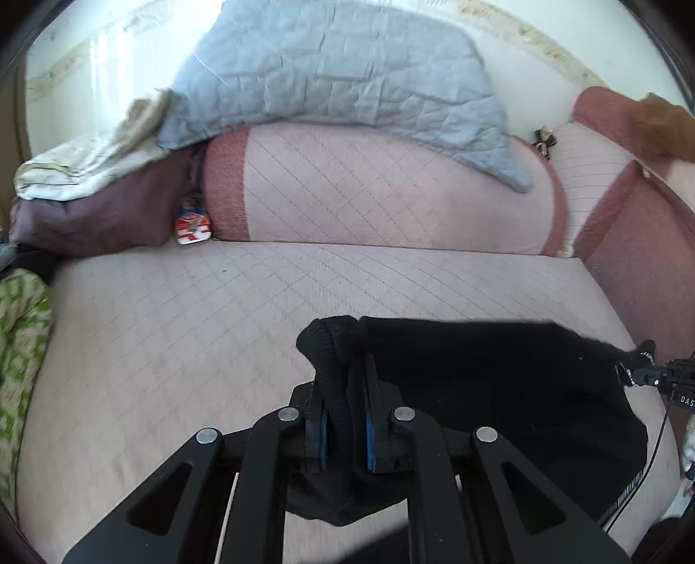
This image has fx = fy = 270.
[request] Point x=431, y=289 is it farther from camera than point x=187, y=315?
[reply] Yep.
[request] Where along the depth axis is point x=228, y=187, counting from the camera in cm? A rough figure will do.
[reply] 38 centimetres.
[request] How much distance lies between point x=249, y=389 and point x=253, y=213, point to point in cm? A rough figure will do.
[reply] 29 centimetres.
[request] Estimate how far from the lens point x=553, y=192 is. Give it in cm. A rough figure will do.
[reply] 43 centimetres.
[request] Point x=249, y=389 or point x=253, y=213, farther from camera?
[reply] Point x=253, y=213.
